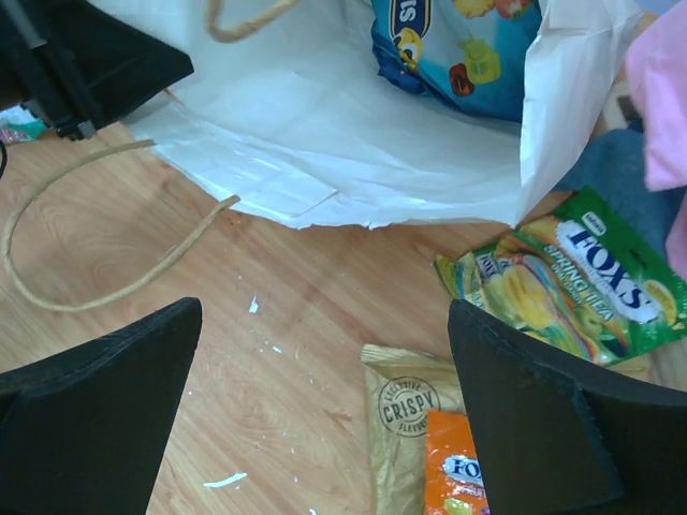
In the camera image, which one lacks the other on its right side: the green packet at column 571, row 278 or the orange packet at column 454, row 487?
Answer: the green packet
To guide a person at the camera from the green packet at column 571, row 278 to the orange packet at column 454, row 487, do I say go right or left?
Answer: left
